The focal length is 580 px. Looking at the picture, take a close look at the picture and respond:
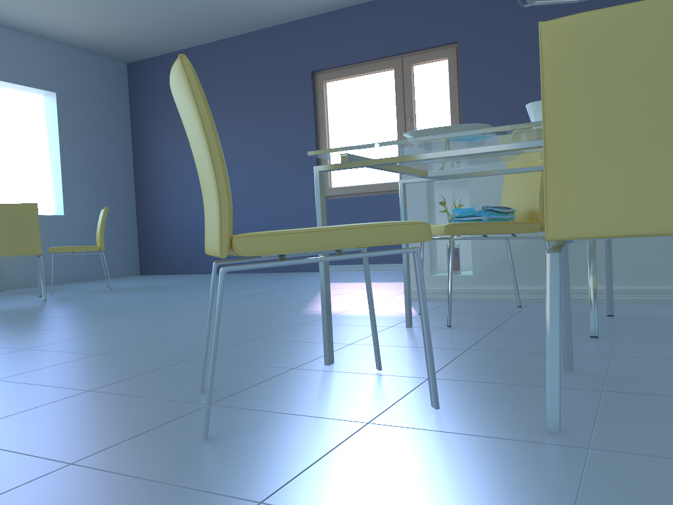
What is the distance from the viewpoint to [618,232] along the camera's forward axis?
97 cm

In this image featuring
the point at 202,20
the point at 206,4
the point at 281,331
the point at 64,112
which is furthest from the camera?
the point at 64,112

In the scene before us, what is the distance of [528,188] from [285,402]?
1.48m

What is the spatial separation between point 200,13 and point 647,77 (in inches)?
207

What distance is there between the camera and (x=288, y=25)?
19.1ft

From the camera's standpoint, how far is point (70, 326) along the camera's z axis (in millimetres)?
2717

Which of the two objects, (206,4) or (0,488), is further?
(206,4)

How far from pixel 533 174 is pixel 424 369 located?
44.0 inches

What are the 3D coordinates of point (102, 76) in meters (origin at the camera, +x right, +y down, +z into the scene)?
(-2.63, -1.98, 6.55)

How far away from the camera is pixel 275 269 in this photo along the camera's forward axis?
6.03 metres

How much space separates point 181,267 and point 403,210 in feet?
16.1

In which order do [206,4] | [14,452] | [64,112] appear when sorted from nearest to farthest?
1. [14,452]
2. [206,4]
3. [64,112]

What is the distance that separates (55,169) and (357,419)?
5.89 metres

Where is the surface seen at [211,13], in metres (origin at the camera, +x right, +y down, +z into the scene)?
(-1.17, -2.25, 5.49)

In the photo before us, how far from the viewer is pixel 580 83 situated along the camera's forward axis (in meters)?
0.96

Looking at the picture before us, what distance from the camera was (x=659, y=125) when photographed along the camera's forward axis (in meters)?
0.93

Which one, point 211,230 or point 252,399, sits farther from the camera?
point 252,399

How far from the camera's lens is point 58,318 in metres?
3.05

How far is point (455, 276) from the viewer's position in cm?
290

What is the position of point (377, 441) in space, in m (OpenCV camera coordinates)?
(0.07, 0.33, 1.01)

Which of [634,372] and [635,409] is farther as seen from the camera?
[634,372]

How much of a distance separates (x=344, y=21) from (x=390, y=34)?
0.50m

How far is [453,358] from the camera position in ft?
5.33
